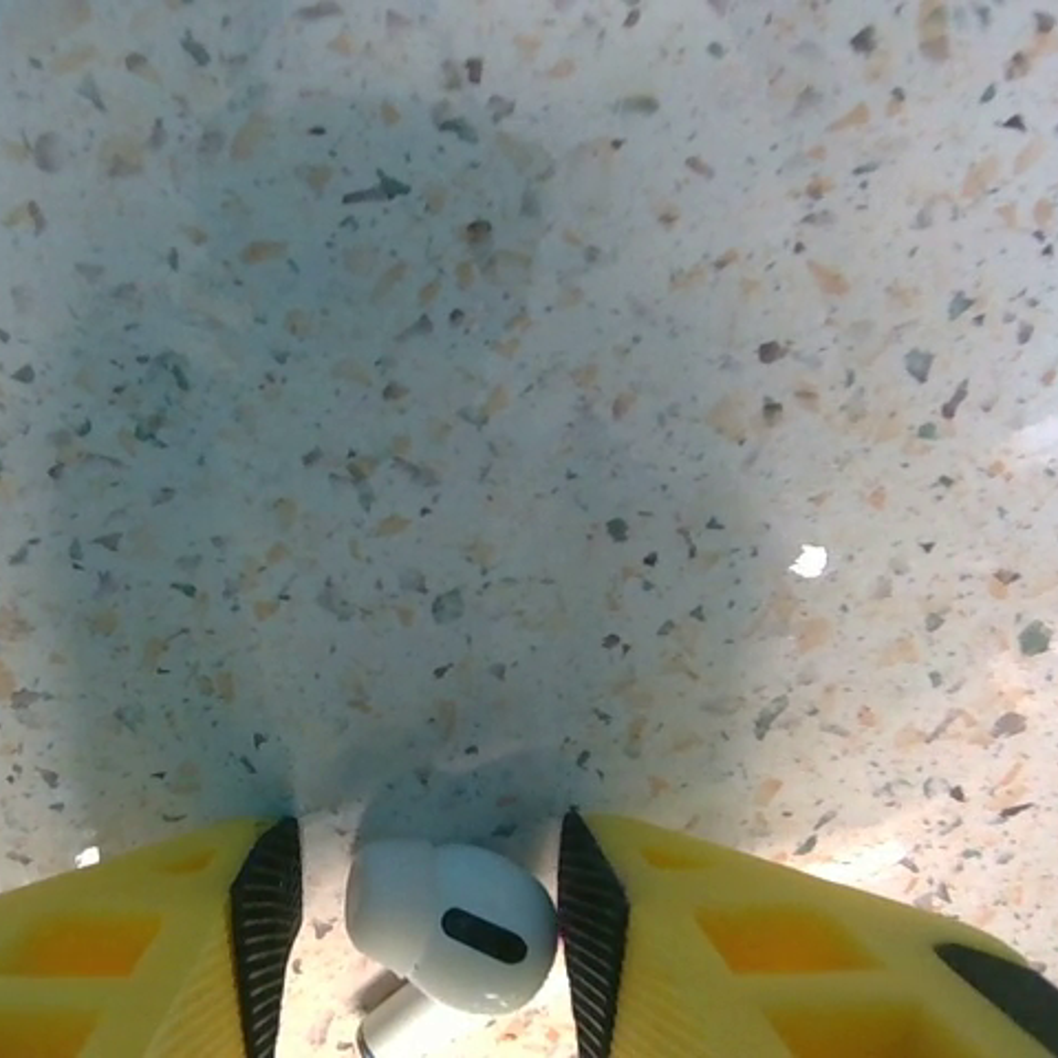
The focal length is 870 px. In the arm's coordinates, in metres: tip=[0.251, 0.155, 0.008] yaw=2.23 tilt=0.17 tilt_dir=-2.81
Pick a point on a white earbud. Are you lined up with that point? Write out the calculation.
White earbud: pixel (452, 922)
Going straight down, the gripper lands at: (423, 858)
Offset right in the image: about 0.003 m
Offset up in the image: about 0.000 m
Image right, in the arm's axes = (cos(yaw), sin(yaw)) = (cos(2.23), sin(2.23)) = (-0.612, 0.790)
Image up, in the arm's axes = (-sin(yaw), cos(yaw)) = (-0.790, -0.612)
Move = offset right * image right + offset up * image up = 0.003 * (-0.612, 0.790) + 0.000 * (-0.790, -0.612) = (-0.002, 0.002) m
Goal = tip + move = (0.251, 0.155) + (-0.002, 0.002) = (0.249, 0.157) m
Length of the move = sqrt((-0.002)^2 + 0.002^2) = 0.003 m
Lined up (within 0.02 m)? 0.003 < 0.02, so yes
